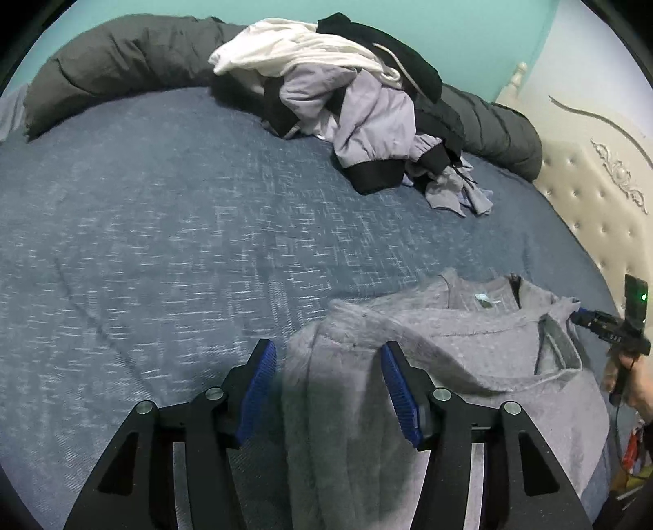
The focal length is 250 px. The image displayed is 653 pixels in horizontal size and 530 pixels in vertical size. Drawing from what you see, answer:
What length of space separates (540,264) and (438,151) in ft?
1.046

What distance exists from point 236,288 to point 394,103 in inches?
12.79

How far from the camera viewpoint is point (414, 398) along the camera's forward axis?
7.4 cm

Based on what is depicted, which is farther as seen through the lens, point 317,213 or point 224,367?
point 317,213

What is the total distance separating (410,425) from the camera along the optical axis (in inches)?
2.72

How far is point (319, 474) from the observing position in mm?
102

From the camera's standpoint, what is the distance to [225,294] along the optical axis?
0.152 metres

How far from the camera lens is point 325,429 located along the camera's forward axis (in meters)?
0.115

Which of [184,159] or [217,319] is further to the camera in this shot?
[184,159]

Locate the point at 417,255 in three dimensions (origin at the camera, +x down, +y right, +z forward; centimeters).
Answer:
(-2.3, 9.2, 24.2)

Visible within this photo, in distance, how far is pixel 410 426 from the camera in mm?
69

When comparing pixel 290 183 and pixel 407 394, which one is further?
pixel 290 183

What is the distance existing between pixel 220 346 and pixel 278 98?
323 millimetres

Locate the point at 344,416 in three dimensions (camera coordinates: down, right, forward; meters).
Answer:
(0.073, 0.009, 0.118)

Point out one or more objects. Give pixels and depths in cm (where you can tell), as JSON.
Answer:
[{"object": "grey sweater", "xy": [429, 367]}, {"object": "bed", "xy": [163, 228], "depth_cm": 16.5}, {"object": "small pale label", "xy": [484, 301], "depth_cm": 22.6}]

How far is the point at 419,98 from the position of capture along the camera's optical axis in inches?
11.69

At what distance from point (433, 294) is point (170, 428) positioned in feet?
0.607

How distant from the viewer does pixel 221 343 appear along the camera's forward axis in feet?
0.436
